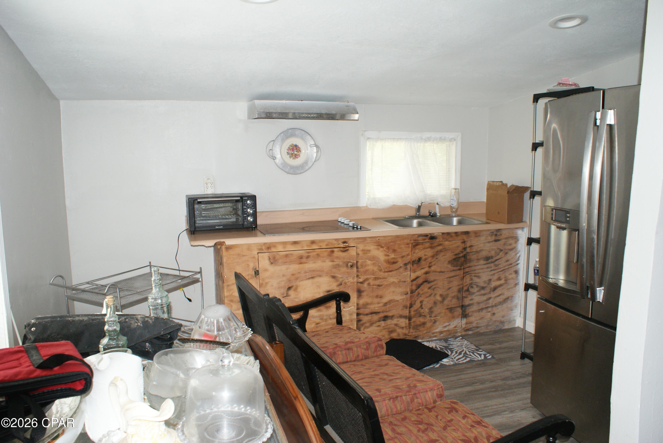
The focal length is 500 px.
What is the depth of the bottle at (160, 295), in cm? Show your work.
Opposite edges: (157, 266), (159, 316)
Physical size ~ 20.4 cm
Size in pixels = sqrt((159 - 157)**2 + (316 - 266)**2) = 50 px
Depth = focal length * physical size / size in pixels = 500 * 20.4 / 50 = 204.0 cm
